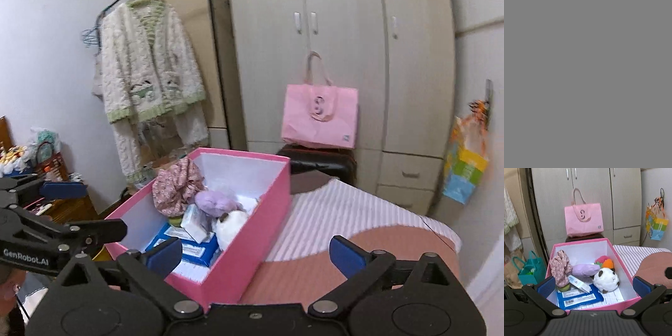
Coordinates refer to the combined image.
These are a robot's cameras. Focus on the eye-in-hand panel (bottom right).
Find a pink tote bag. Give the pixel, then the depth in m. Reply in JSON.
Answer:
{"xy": [583, 220], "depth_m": 0.989}

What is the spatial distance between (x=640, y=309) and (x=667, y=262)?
19.65 inches

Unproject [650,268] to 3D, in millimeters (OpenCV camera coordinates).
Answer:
(248, 65, 434)

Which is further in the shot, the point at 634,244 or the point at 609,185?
the point at 634,244

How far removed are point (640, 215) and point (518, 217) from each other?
1304 mm

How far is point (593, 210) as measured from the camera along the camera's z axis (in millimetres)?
985

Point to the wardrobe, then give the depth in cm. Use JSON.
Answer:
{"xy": [591, 181], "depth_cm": 94.2}

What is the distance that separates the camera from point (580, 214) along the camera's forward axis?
0.985 m

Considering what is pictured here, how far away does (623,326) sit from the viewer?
0.049 meters

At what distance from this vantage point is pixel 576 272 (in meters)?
0.357

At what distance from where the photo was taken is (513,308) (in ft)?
0.184

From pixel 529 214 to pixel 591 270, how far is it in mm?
1118

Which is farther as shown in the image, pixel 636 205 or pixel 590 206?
pixel 636 205

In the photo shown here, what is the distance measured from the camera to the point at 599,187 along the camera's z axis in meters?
0.979

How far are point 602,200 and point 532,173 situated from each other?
70.1 cm

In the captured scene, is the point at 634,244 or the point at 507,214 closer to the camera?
the point at 507,214

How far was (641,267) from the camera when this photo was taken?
44.5cm

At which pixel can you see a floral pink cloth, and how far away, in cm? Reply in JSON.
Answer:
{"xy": [560, 268], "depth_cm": 32.1}

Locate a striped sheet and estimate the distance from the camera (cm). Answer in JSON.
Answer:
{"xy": [633, 254], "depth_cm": 53.1}

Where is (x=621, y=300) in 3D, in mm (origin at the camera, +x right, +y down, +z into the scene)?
(95, 141, 323)

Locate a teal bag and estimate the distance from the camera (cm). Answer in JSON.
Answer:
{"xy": [533, 270], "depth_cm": 104.1}

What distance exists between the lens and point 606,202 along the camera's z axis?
1061mm

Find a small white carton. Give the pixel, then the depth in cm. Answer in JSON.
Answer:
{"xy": [578, 284], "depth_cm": 32.7}
